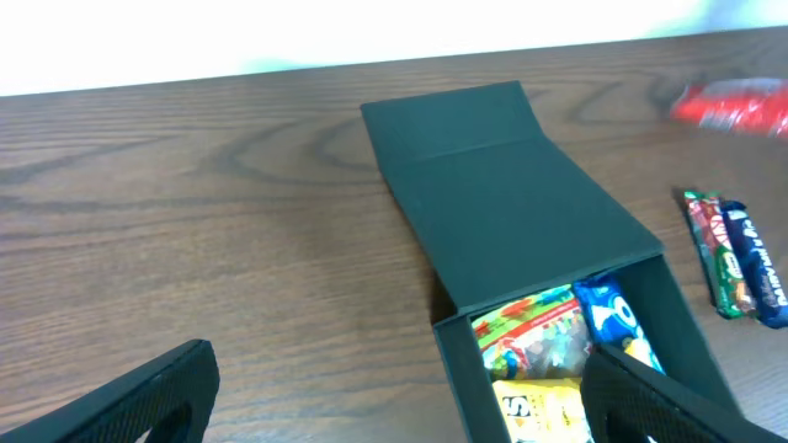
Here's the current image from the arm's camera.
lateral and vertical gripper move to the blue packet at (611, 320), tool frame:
192 mm right, 164 mm down
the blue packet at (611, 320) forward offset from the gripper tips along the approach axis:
211 mm
